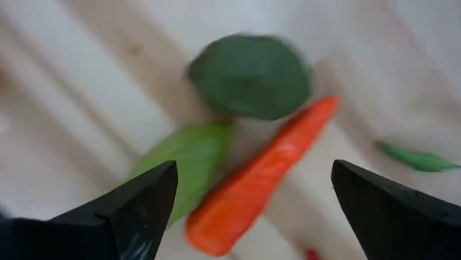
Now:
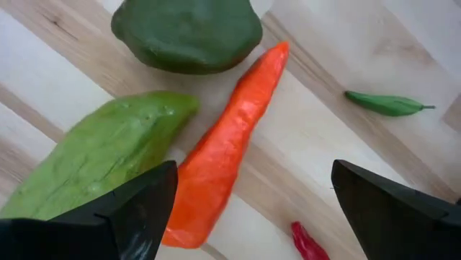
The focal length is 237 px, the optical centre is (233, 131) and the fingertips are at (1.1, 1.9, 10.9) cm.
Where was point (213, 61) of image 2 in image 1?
[266, 118]
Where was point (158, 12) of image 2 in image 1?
[226, 74]
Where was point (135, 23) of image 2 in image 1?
[206, 80]
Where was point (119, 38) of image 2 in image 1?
[192, 82]
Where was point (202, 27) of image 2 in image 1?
[261, 90]
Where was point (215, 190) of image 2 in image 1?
[244, 211]
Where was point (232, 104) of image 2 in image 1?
[274, 145]
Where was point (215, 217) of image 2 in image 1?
[241, 233]
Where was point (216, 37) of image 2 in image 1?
[272, 100]
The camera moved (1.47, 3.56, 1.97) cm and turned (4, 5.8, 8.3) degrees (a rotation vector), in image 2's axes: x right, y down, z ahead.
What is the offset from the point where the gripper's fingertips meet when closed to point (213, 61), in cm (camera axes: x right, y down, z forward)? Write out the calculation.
Same point in image 1: (266, 118)
Lens distortion: small
Corrected for the turn = (266, 118) rotated by (-4, -5.8, -8.3) degrees = (241, 132)
Shift in y = 132 - 61 = 71 px
Pixels from centre = 132 - 131 = 1 px
Depth = (focal length * move down - pixels from centre * move ahead) / shift = (237 * 3.56 - 1 * 1.97) / 71 = (843.72 - 1.97) / 71 = 841.75 / 71 = 11.9 cm
Right of the camera = (x - centre x) * depth / focal length = (213 - 233) * 11.9 / 237 = -1.0 cm
Down from the camera = (y - centre y) * depth / focal length = (61 - 131) * 11.9 / 237 = -3.5 cm
From the fingertips = (right, down, depth) - fingertips = (-1.0, -3.5, 11.9) - (1.1, 1.9, 10.9) = (-2.1, -5.4, 1.0) cm
Between the fingers? no
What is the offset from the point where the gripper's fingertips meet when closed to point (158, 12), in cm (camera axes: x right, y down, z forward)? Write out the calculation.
Same point in image 1: (226, 74)
Lens distortion: small
Corrected for the turn = (226, 74) rotated by (-4, -5.8, -8.3) degrees = (195, 94)
Shift in y = 94 - 12 = 82 px
Pixels from centre = 94 - 131 = -37 px
Depth = (focal length * move down - pixels from centre * move ahead) / shift = (237 * 3.56 - (-37) * 1.97) / 82 = (843.72 - (-72.89)) / 82 = 916.61 / 82 = 11.2 cm
Right of the camera = (x - centre x) * depth / focal length = (158 - 233) * 11.2 / 237 = -3.5 cm
Down from the camera = (y - centre y) * depth / focal length = (12 - 131) * 11.2 / 237 = -5.6 cm
From the fingertips = (right, down, depth) - fingertips = (-3.5, -5.6, 11.2) - (1.1, 1.9, 10.9) = (-4.6, -7.5, 0.3) cm
Between the fingers? no
